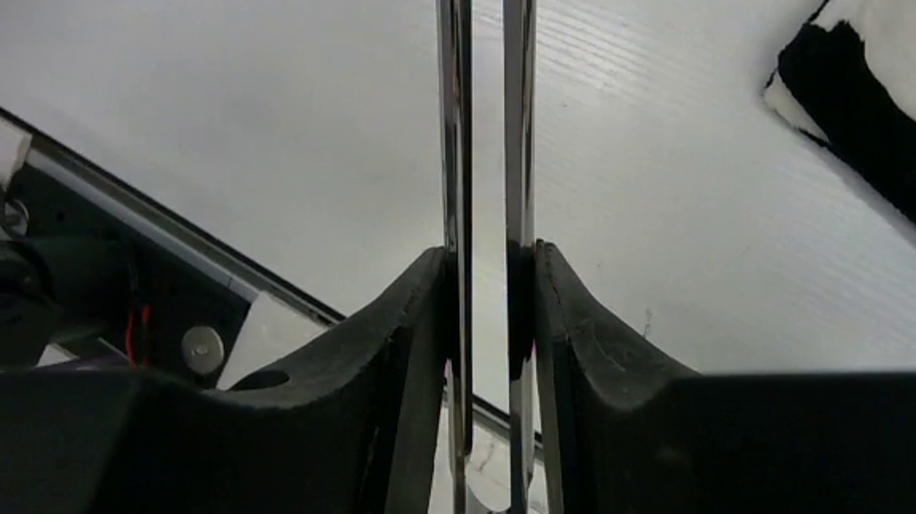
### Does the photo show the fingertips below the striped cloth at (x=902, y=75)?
yes

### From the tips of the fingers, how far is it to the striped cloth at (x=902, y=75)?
8.8 inches

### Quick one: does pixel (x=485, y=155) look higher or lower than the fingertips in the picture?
higher

